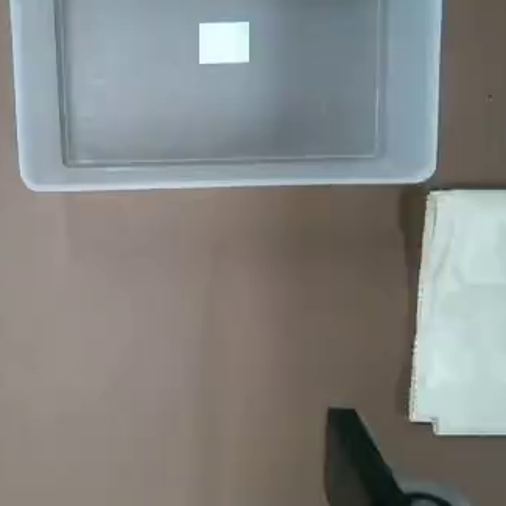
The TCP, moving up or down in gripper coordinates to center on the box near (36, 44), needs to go 152 millimeters up.
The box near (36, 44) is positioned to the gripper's left.
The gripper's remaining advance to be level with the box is 361 millimeters.
